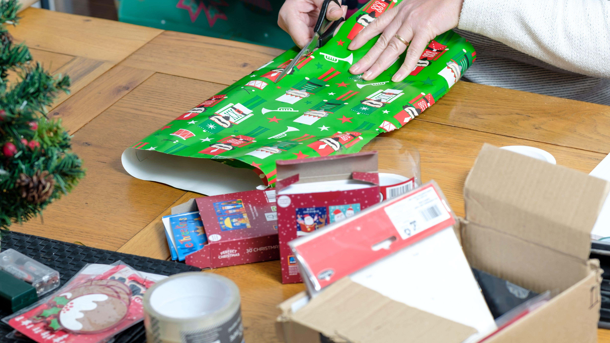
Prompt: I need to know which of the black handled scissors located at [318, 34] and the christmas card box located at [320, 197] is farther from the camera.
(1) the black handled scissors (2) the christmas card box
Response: 1

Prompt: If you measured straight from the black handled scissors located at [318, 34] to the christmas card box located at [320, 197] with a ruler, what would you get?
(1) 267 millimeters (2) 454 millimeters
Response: 2

